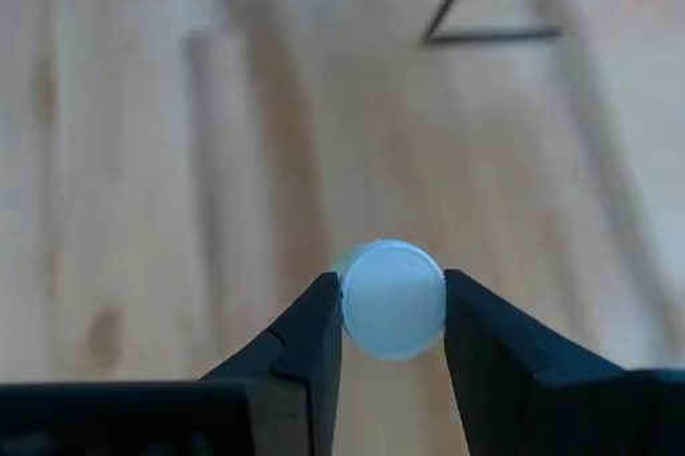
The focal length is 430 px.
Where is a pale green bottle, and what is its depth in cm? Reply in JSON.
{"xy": [391, 300], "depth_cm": 10.2}
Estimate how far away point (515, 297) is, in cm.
33.6
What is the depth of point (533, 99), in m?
0.388
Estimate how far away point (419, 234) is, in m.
0.333
